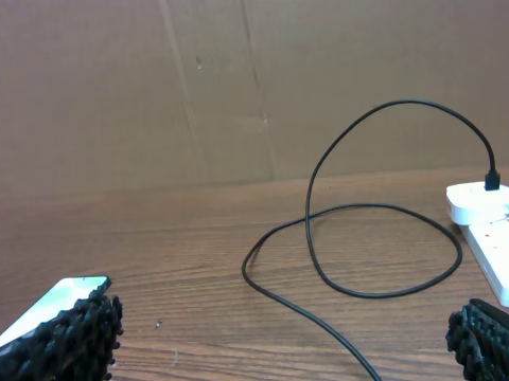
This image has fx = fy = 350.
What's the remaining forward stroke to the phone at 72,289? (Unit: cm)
Around 26.1 cm
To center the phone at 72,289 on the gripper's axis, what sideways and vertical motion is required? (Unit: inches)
11.0 in left, then 8.7 in down
